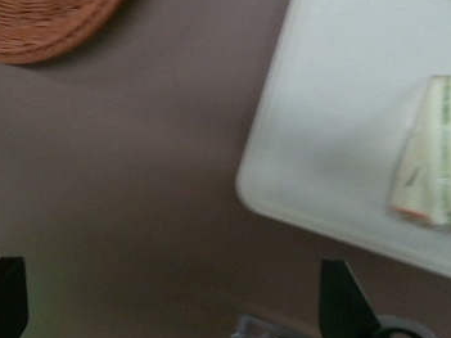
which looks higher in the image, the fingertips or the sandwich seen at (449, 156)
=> the sandwich seen at (449, 156)
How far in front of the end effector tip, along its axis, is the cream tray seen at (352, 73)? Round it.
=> 33 cm
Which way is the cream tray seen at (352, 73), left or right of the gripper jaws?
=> right
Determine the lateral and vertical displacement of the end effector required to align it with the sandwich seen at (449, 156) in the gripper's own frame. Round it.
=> right: 24 cm, down: 5 cm
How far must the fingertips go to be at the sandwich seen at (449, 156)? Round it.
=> 38 cm
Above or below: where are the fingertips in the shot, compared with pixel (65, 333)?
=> above
